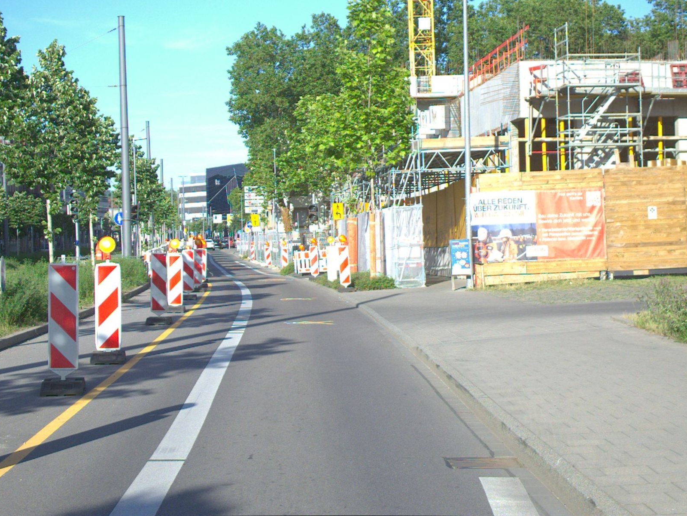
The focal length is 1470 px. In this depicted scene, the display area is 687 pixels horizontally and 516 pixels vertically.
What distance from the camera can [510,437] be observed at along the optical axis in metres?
11.2

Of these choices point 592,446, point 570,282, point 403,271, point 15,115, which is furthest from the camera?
point 403,271

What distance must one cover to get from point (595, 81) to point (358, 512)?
4650cm

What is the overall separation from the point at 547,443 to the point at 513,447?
2.37ft

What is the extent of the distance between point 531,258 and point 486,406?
930 inches

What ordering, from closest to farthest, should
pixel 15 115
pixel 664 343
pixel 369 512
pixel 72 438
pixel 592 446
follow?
pixel 369 512, pixel 592 446, pixel 72 438, pixel 664 343, pixel 15 115

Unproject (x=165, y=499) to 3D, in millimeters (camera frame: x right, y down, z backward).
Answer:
(-1084, 1457, -8958)

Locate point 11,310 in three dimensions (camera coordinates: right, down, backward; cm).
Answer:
(-519, 81, -2295)

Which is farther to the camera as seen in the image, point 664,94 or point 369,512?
point 664,94

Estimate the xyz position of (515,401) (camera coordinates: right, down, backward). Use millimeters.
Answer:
(1512, 1246, -12927)

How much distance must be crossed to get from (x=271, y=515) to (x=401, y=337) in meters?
14.5

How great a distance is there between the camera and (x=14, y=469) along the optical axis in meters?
9.96

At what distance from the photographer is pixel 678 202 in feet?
119

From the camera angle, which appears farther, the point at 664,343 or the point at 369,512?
the point at 664,343

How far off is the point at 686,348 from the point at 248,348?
650 centimetres

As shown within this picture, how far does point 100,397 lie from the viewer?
1438 centimetres

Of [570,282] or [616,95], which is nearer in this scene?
[570,282]

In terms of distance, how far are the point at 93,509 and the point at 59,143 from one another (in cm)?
2810

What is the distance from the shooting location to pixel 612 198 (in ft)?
119

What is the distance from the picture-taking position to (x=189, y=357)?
1915cm

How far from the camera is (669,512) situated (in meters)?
7.73

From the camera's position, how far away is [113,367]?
700 inches

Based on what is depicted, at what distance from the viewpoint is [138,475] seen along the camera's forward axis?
9.75 meters
